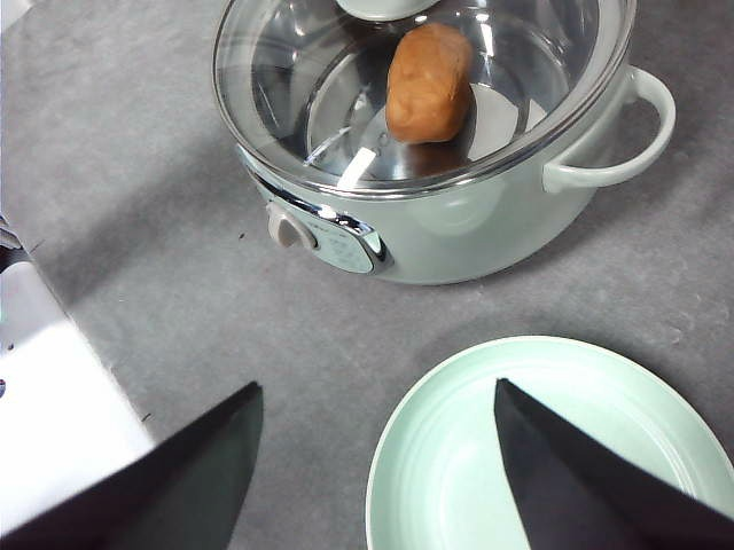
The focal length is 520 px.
> What's the depth to the potato @ (430, 83)? Roughly is fine. Answer in a sentence.
The potato @ (430, 83) lies at roughly 33 cm from the camera.
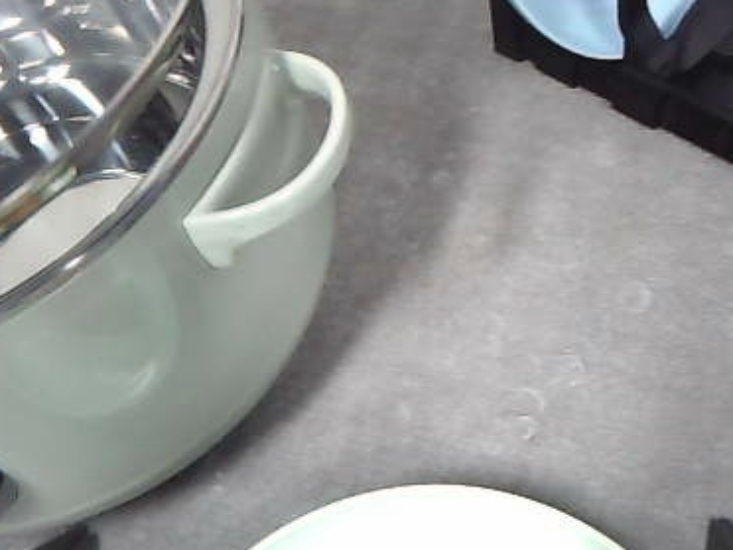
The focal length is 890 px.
> What's the depth to the spot at pixel (452, 73)? Roughly is fine. Answer in a sentence.
The spot at pixel (452, 73) lies at roughly 46 cm from the camera.
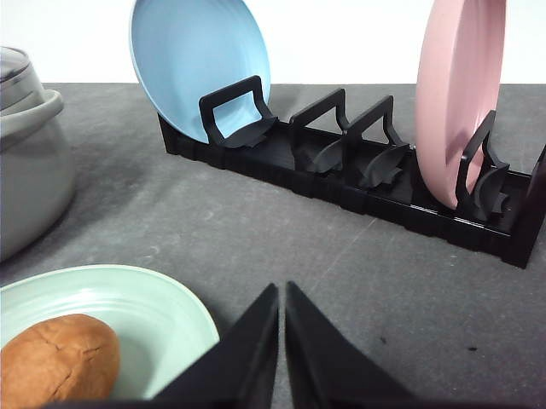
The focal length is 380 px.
> What's the depth to the spot at pixel (512, 394)? Roughly is fine. Answer in a sentence.
The spot at pixel (512, 394) lies at roughly 22 cm from the camera.
